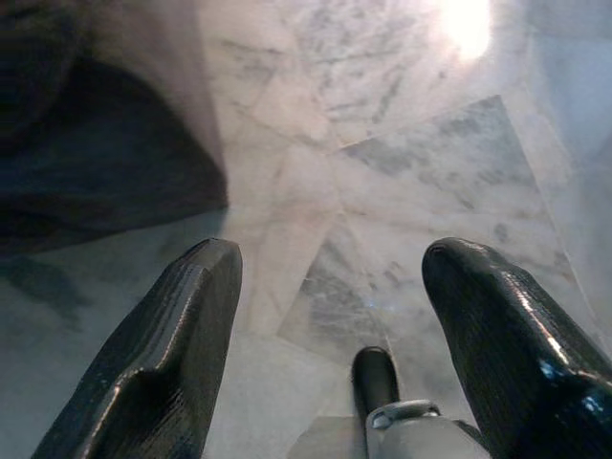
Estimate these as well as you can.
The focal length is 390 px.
- how far is point (x=292, y=253) from point (x=257, y=50) in real life
(Unit: cm) No need to be exact. Tell me briefly.
- The distance of point (x=257, y=50) from point (x=292, y=253) is about 39 cm.
- Tell me if point (x=292, y=253) is beyond 32 cm from the camera. Yes or no?
- Yes
- Is point (x=388, y=81) more distant from the camera than 50 cm? Yes or no?
- Yes
